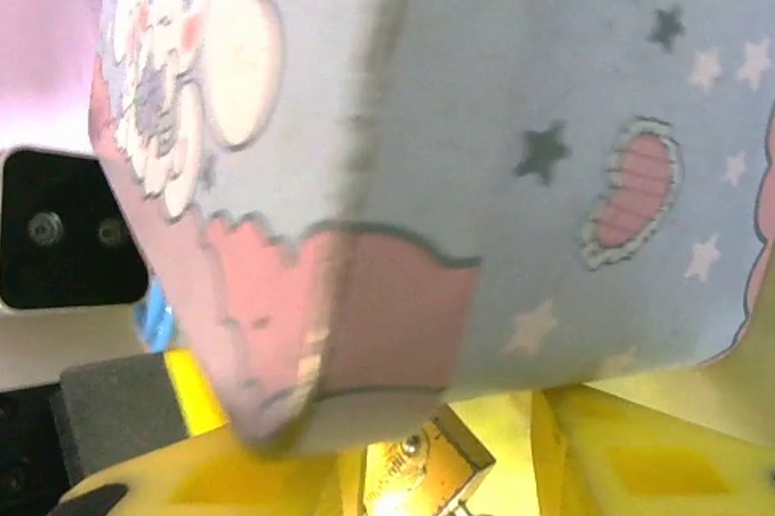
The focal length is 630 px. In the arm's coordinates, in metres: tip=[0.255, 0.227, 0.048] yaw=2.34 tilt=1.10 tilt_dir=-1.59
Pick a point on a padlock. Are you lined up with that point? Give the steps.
Padlock: at (423, 481)
Where the gripper would land if lowered straight down: (611, 393)
Error right in the picture ≈ -0.021 m
Error up in the picture ≈ -0.014 m
Picture right, in the arm's axes = (cos(yaw), sin(yaw)) = (cos(2.34), sin(2.34)) = (-0.696, 0.718)
Picture up, in the arm's axes = (-sin(yaw), cos(yaw)) = (-0.718, -0.696)
Move = error right · picture right + error up · picture up = -0.021 · (-0.696, 0.718) + (-0.014) · (-0.718, -0.696) = (0.025, -0.005) m
Target = tip + move = (0.255, 0.227) + (0.025, -0.005) = (0.280, 0.222) m
Distance to move = √(0.025² + (-0.005)²) = 0.025 m
Lined up (within 0.02 m)? 0.025 ≥ 0.02, so no
